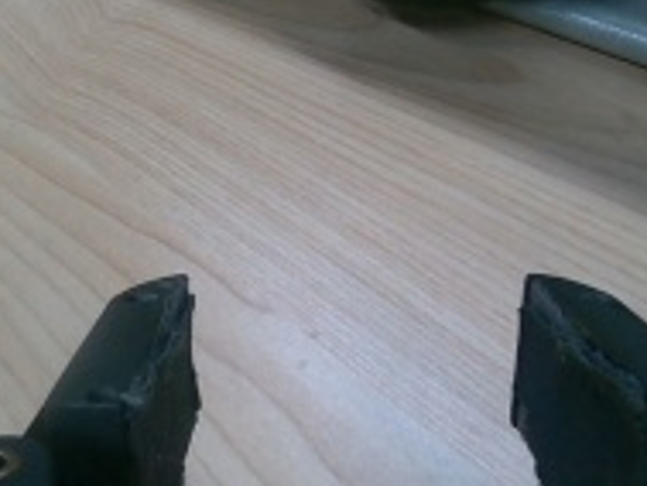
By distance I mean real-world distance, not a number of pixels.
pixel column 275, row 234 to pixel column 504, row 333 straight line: 6.4 centimeters
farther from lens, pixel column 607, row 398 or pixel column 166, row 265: pixel column 166, row 265
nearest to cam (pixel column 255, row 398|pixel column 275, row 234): pixel column 255, row 398
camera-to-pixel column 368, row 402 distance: 15.9 centimeters
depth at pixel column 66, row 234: 20.9 centimeters
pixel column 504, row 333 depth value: 16.2 centimeters
